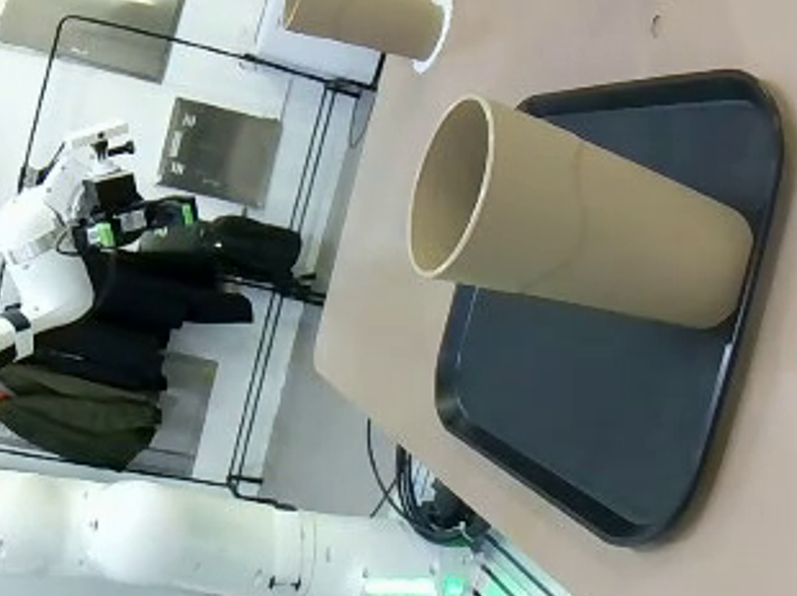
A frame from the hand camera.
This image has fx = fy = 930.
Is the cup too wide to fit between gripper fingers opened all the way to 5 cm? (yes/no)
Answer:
Yes.
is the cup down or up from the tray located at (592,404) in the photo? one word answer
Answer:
Up.
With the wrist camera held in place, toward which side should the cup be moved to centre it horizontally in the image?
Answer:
Left.
